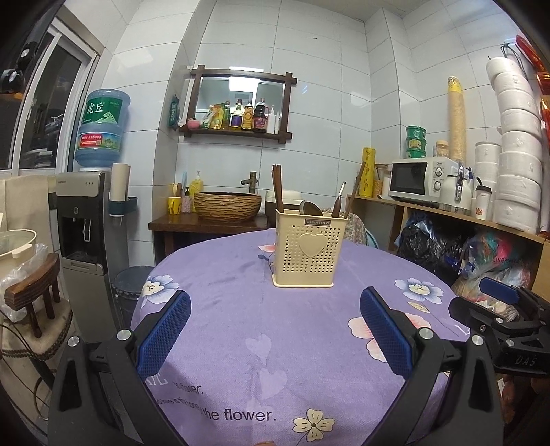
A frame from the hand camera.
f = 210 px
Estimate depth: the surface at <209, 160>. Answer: 1.3m
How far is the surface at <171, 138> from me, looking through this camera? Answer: 1.1m
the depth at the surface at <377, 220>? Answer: 1.5m
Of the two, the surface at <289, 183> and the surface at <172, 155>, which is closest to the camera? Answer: the surface at <172, 155>
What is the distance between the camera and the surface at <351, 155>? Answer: 1.5m
